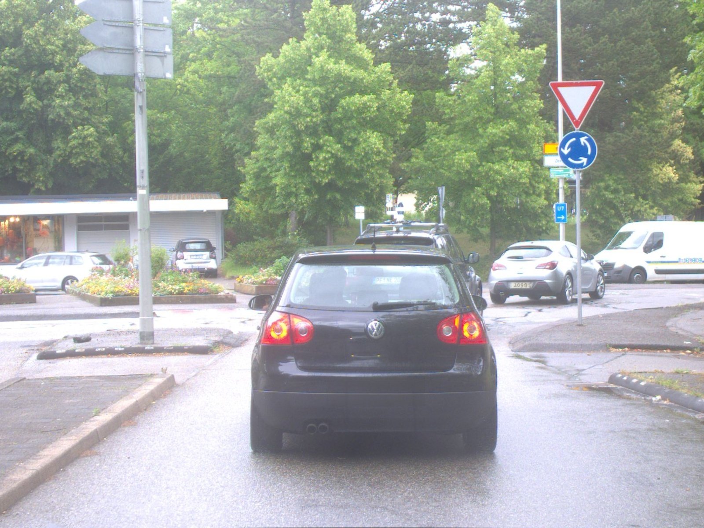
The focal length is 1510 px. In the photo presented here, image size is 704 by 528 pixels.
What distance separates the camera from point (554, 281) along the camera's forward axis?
33.7 metres

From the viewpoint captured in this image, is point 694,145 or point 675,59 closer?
point 694,145

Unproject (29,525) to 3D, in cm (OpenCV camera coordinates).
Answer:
(-169, 136, 792)

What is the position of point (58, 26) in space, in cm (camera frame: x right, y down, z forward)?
(-1533, -1233, 7872)

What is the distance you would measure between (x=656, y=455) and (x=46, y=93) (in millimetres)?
70761

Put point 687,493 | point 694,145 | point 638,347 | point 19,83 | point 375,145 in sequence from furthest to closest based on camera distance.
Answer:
1. point 19,83
2. point 694,145
3. point 375,145
4. point 638,347
5. point 687,493

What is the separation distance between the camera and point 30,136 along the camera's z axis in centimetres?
7872

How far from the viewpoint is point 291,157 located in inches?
2259

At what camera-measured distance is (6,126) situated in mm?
78333

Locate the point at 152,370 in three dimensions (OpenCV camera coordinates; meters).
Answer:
(-2.30, 1.22, 17.41)

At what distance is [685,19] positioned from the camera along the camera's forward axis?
68671mm

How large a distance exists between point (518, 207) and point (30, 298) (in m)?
29.9

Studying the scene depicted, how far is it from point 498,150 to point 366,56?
23.4ft

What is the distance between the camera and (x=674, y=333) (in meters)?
21.6

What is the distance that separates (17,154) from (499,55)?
29127 mm

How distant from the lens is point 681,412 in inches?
556

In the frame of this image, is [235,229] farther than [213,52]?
No

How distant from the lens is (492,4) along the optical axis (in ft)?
234

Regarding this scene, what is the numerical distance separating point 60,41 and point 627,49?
100 ft

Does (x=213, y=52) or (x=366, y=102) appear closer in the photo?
(x=366, y=102)

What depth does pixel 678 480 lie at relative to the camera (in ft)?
32.0

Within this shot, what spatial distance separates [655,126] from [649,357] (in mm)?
45685

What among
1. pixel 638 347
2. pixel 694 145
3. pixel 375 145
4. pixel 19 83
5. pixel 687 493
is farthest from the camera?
pixel 19 83
